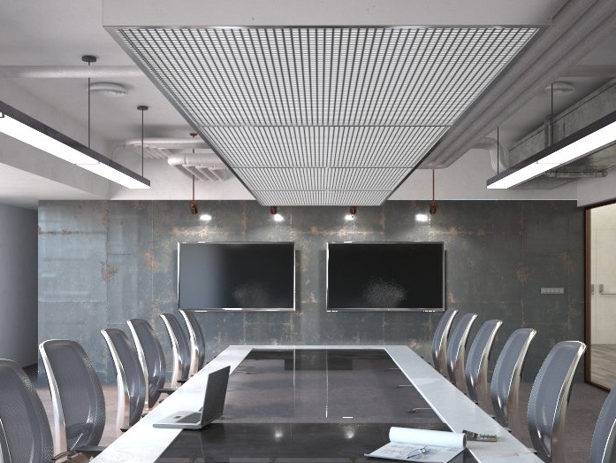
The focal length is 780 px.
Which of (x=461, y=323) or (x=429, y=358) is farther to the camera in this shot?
(x=429, y=358)

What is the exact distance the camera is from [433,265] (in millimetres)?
10744

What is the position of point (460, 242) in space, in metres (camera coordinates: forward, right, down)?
(10.88, 2.13, 0.15)

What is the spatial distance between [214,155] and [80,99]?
1.63 metres

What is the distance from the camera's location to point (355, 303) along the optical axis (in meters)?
10.7

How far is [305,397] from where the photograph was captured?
4948mm

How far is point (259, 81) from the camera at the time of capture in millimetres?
3201

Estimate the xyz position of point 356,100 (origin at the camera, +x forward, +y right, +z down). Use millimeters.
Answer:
(3558, 219, -587)

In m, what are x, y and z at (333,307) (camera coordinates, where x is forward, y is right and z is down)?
(10.73, 0.35, 1.05)

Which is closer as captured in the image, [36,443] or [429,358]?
[36,443]

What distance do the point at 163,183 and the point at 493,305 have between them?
4.90 meters

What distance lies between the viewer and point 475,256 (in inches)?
428

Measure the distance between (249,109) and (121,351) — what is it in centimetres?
214

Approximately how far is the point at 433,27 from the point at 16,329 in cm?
1131

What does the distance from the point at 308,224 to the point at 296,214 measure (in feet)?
0.69

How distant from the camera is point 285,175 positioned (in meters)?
6.34

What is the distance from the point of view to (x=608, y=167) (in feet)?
28.2

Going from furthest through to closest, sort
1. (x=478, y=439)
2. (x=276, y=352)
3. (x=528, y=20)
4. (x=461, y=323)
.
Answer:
(x=276, y=352)
(x=461, y=323)
(x=478, y=439)
(x=528, y=20)

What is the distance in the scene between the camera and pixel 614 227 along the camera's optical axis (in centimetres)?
980

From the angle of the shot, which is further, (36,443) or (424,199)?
(424,199)

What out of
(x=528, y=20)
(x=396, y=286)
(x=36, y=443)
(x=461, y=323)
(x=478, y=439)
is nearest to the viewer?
(x=528, y=20)

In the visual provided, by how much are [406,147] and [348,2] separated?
252 cm

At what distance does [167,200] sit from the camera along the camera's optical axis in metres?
11.0
